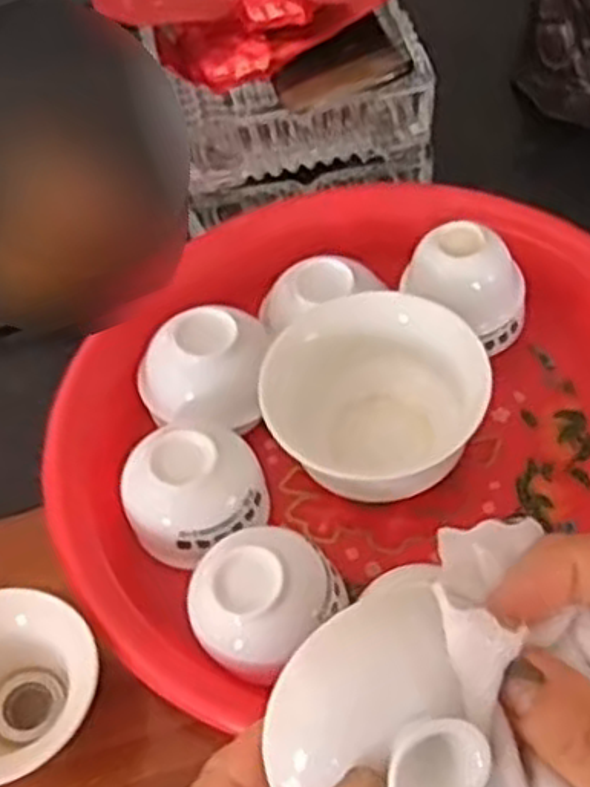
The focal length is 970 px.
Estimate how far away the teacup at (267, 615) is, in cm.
34.9
